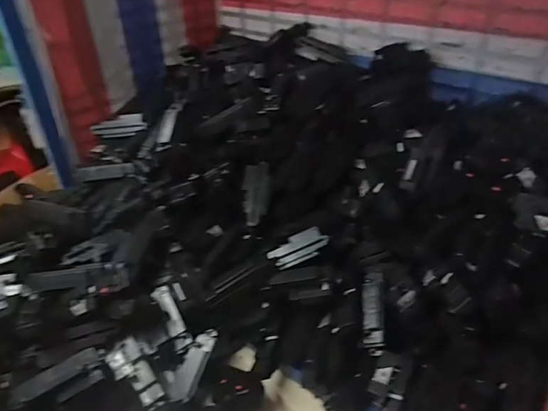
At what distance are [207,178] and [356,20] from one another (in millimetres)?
366

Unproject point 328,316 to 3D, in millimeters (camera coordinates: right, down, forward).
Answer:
(67, 137, 522)

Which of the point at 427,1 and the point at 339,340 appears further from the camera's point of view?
the point at 427,1

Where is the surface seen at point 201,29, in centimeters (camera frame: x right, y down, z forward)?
(-14.8, -35.9, 88.8)

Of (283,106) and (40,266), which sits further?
(283,106)

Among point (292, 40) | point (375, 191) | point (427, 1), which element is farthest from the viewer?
point (292, 40)

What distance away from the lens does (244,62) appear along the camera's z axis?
2.543ft

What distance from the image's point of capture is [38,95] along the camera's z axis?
0.70m

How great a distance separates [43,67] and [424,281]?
0.65 metres

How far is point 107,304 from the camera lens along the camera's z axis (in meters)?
0.49

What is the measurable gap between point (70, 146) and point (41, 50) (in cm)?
15.9

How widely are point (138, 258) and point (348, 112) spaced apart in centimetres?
36.8

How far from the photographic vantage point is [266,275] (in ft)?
1.77

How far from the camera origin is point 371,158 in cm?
58.4

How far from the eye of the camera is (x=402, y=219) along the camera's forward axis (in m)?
0.53

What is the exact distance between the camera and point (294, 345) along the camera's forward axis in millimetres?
515

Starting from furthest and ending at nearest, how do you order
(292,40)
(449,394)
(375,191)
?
(292,40) > (375,191) > (449,394)

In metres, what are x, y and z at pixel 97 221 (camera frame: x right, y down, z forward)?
(-0.253, 0.024, 0.612)

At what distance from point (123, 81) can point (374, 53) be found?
1.508ft

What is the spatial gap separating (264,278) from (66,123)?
0.46 metres

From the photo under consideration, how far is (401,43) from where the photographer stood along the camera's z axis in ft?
2.16

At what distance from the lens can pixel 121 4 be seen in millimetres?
738
